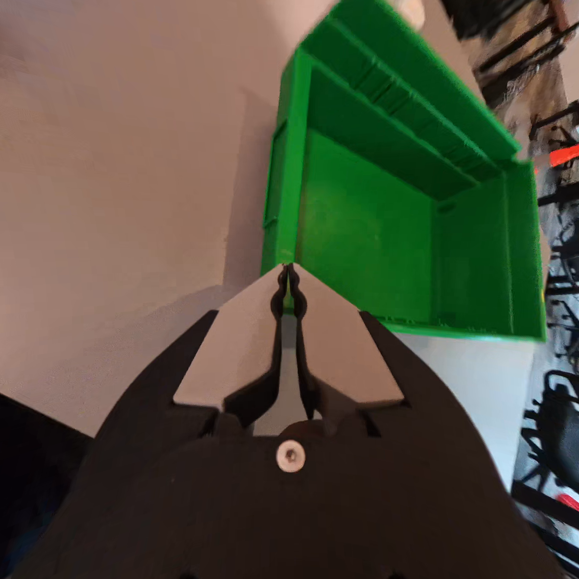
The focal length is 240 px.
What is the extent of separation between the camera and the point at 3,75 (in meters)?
0.137

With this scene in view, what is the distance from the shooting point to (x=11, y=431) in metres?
0.210

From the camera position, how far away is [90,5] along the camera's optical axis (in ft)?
0.530

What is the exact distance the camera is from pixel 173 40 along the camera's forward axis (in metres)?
0.187

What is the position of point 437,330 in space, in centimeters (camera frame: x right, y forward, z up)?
(10.3, 16.9, -2.8)

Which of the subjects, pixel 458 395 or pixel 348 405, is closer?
pixel 348 405

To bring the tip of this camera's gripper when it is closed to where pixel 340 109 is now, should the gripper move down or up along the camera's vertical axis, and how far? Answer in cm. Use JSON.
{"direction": "up", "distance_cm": 14.7}

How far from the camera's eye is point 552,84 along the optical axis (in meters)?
3.908

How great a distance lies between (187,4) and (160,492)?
1.023 feet

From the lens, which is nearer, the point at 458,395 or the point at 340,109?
the point at 340,109

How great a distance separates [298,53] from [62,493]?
17.05 inches

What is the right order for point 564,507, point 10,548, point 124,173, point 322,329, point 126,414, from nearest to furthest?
point 126,414 < point 322,329 < point 124,173 < point 10,548 < point 564,507

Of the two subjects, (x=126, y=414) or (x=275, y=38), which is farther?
(x=275, y=38)

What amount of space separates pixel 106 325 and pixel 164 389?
115mm

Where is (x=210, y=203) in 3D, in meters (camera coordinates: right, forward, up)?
(-0.062, 0.190, 0.068)

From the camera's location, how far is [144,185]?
168 mm

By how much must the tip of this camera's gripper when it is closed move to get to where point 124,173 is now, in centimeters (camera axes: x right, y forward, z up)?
(-11.0, 1.0, 6.3)

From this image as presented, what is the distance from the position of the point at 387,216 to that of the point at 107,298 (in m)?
0.286

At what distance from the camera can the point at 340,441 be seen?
0.052 m

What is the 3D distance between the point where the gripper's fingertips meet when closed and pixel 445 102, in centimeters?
20.9

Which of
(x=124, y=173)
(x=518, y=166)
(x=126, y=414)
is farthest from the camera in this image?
(x=518, y=166)

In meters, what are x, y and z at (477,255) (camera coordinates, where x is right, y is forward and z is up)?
(0.226, 0.293, 0.041)

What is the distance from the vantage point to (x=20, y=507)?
0.213 meters

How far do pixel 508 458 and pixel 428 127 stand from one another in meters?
0.524

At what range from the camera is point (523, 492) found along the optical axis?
107.2 centimetres

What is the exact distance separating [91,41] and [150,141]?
0.222ft

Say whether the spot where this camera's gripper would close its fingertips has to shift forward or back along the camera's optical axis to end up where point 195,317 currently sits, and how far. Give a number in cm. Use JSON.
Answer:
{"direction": "forward", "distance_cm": 2.5}
